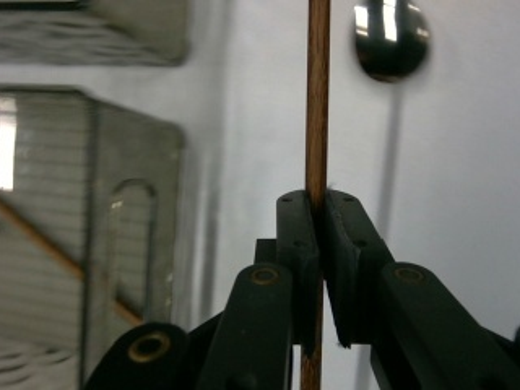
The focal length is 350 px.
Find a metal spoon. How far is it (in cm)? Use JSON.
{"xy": [392, 33], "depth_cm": 17.7}
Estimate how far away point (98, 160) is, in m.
0.137
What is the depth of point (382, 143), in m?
0.183
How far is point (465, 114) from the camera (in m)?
0.175
